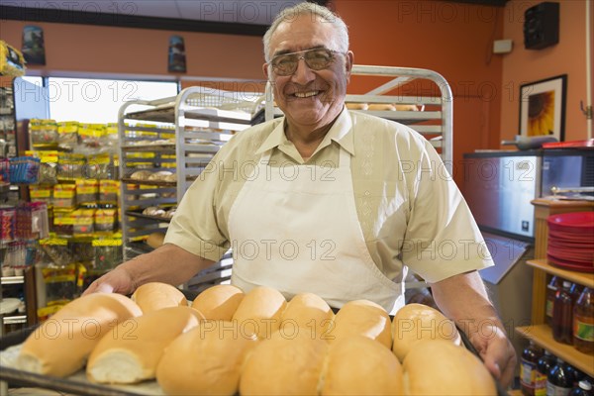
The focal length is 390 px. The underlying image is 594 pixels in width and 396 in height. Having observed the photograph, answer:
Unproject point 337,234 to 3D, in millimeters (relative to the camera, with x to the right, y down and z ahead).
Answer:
(131, 118, 1285)

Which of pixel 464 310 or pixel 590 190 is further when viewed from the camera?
pixel 590 190

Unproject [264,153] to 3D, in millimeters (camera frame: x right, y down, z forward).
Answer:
(-122, -167, 1487)

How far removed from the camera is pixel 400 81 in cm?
240

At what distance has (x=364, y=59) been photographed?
13.2 ft

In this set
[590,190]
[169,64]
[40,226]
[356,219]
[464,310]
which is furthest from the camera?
[169,64]

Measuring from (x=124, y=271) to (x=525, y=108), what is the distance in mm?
4172

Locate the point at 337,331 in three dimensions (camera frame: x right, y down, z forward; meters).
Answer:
(0.07, 0.25, 0.73)

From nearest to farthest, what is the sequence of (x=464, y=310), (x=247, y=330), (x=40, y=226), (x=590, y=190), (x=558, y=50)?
1. (x=247, y=330)
2. (x=464, y=310)
3. (x=590, y=190)
4. (x=40, y=226)
5. (x=558, y=50)

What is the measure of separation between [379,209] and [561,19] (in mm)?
3515

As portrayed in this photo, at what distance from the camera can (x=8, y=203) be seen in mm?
2760

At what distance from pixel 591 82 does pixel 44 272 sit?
5136 millimetres

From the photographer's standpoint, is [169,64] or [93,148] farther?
[169,64]

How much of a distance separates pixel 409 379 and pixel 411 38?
419 centimetres

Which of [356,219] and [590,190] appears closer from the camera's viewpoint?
[356,219]

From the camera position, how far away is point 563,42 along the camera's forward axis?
354cm

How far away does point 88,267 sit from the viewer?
386 cm

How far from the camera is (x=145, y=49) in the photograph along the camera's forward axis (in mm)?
5621

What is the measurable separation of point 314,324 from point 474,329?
39cm

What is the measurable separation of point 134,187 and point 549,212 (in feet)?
10.8

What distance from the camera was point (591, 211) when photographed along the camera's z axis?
2.39 m

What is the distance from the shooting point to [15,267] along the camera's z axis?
2.91 metres

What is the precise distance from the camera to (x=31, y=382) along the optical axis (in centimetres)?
56
